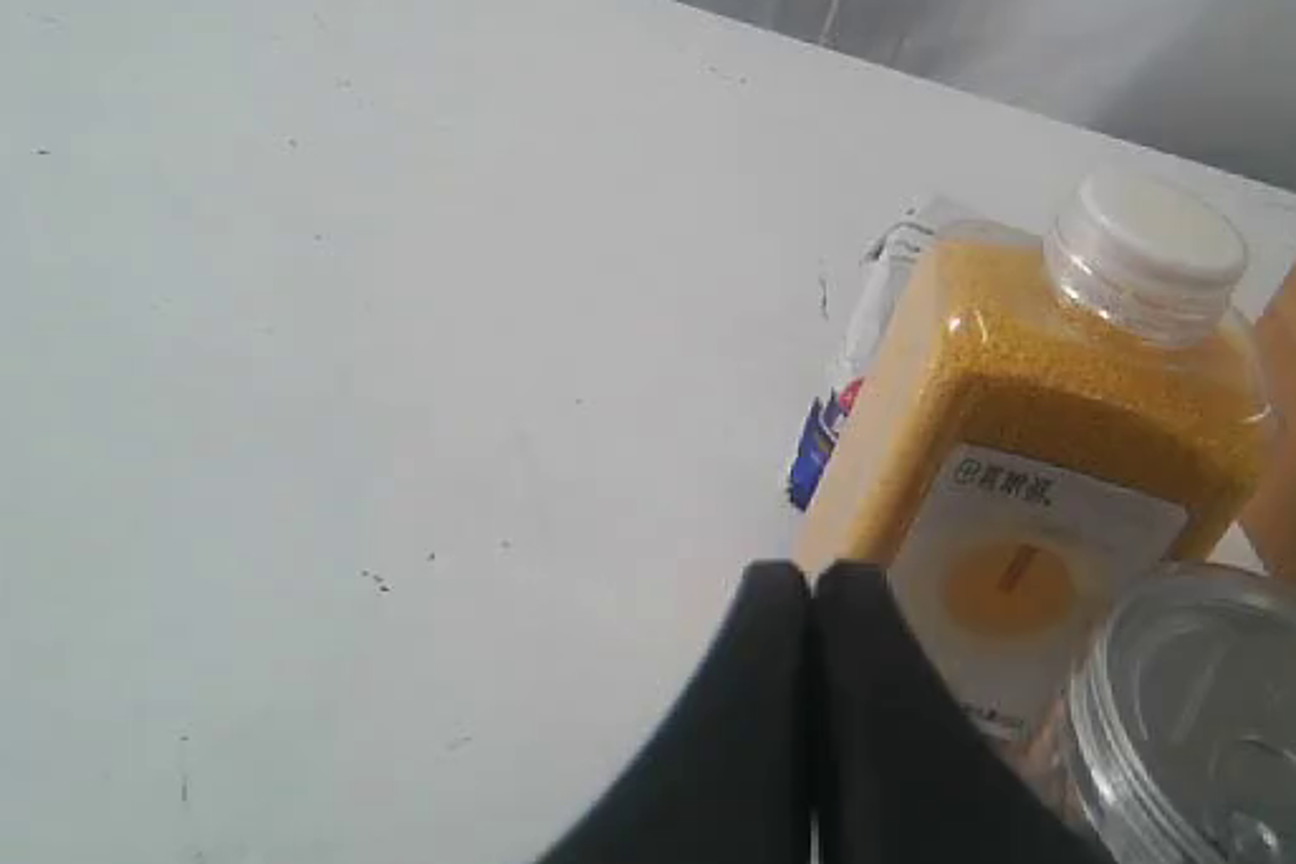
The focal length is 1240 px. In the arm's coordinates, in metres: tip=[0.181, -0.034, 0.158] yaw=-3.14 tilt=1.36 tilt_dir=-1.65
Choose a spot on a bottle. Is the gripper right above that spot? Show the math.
Bottle: at (1052, 466)
Spot straight below the gripper: below the picture
Gap right in the picture ≈ 0.078 m
Gap up in the picture ≈ 0.123 m
Picture right, in the arm's axes = (cos(yaw), sin(yaw)) = (cos(-3.14), sin(-3.14)) = (-1.000, -0.002)
Picture up, in the arm's axes = (-sin(yaw), cos(yaw)) = (0.002, -1.000)
Move = gap right × picture right + gap up × picture up = 0.078 × (-1.000, -0.002) + 0.123 × (0.002, -1.000) = (-0.078, -0.123) m
Goal = tip + move = (0.181, -0.034) + (-0.078, -0.123) = (0.103, -0.157) m
Length of the move = √((-0.078)² + (-0.123)²) = 0.146 m
Lined up (within 0.02 m)? 0.146 ≥ 0.02, so no
